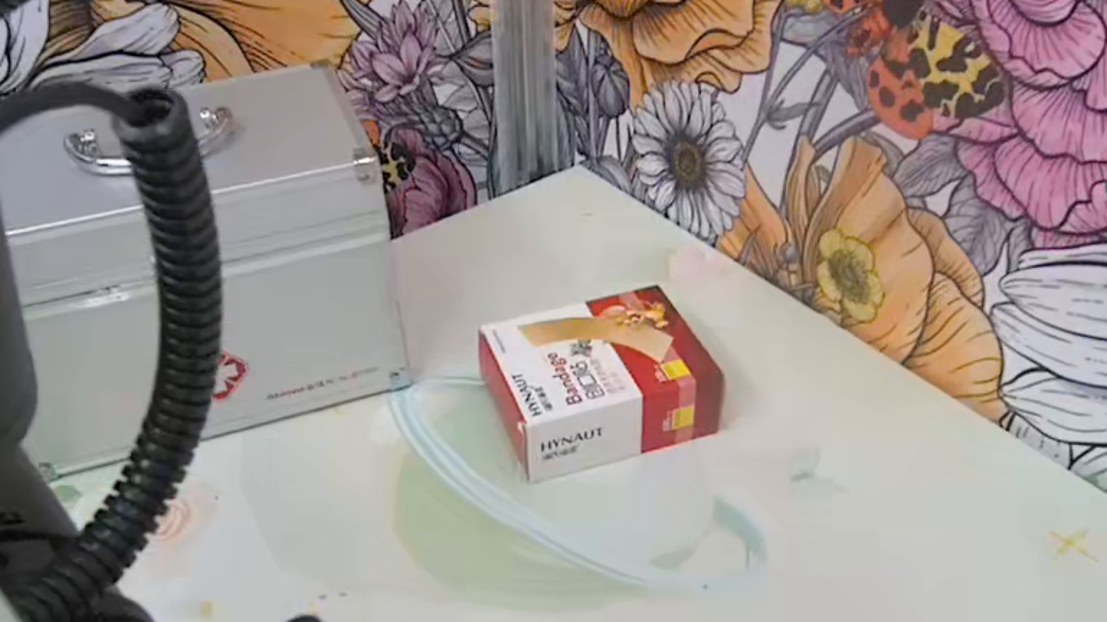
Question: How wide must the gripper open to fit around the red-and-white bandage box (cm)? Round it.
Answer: 14

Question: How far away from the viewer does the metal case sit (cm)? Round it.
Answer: 62

